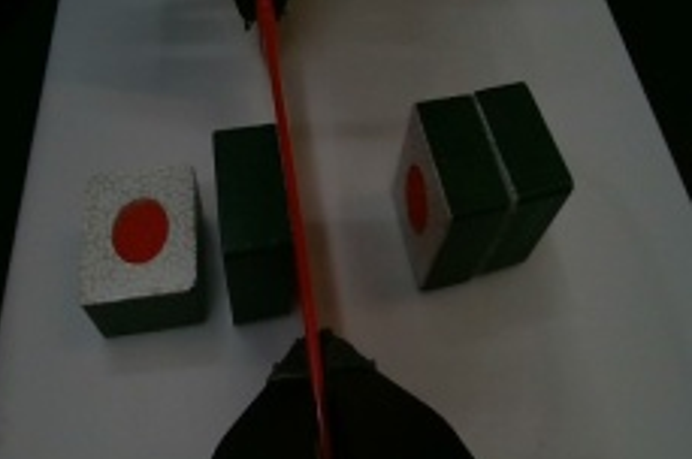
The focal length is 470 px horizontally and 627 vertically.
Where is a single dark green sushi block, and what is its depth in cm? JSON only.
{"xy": [246, 231], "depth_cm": 12.5}
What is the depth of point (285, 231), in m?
0.126
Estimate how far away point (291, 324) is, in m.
0.157
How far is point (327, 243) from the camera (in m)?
0.169
